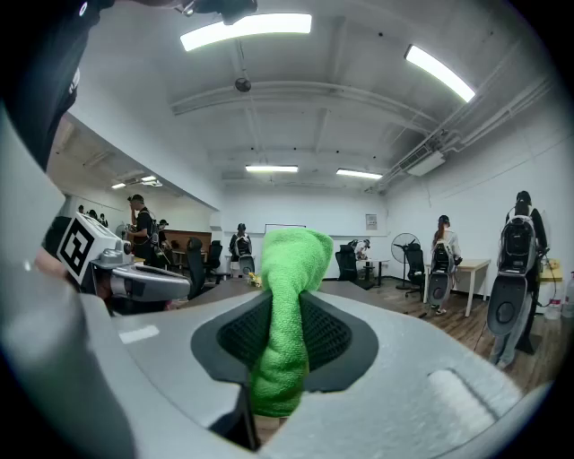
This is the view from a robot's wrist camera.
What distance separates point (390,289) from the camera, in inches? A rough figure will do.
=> It's roughly 107 in from the lens.
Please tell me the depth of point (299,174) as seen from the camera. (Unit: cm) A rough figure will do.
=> I'd say 393 cm.
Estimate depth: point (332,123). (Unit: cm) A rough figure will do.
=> Estimated at 223 cm.
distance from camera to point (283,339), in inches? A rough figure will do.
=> 3 in from the camera.
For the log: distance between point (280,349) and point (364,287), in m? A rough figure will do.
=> That's roughly 2.37 m.
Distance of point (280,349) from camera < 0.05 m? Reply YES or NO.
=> NO
